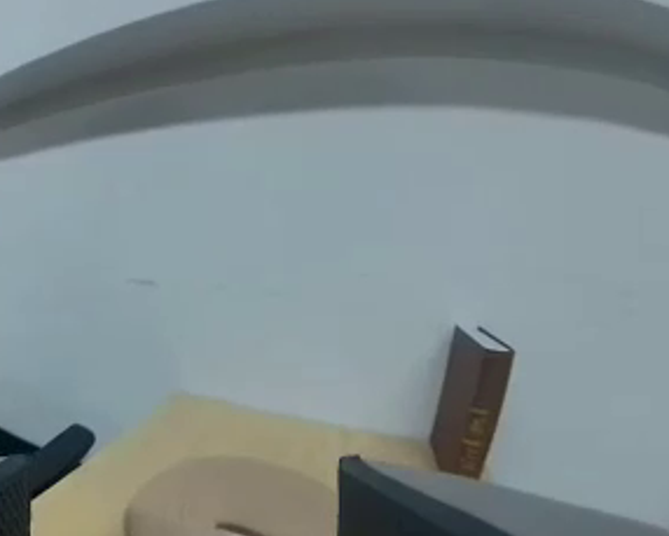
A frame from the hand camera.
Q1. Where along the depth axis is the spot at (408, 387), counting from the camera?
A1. About 66.3cm.

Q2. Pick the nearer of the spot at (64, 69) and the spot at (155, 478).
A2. The spot at (155, 478).

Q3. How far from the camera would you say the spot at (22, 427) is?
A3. About 71.0cm.

